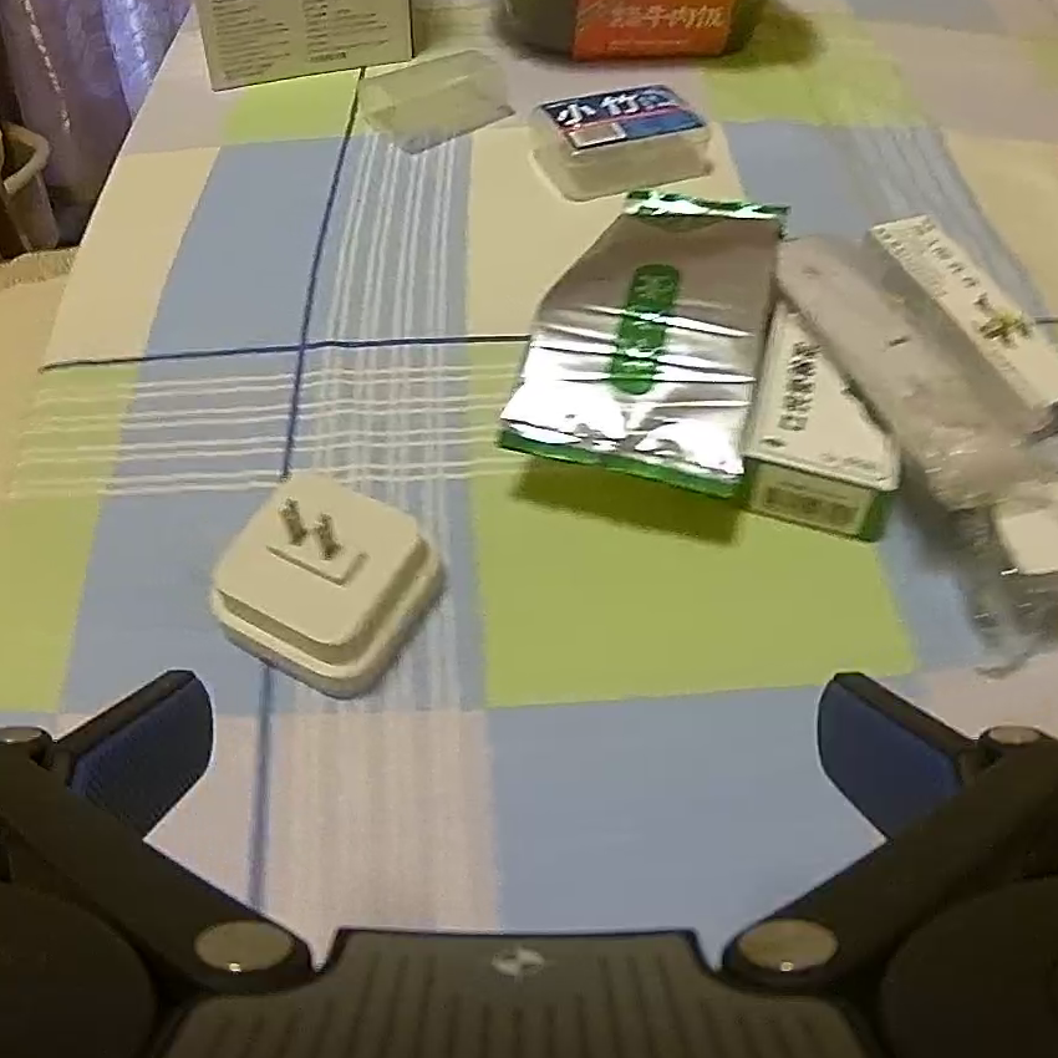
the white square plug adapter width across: 6 cm
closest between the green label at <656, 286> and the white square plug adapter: the white square plug adapter
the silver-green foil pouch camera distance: 33 cm
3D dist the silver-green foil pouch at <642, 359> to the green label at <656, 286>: 3 cm
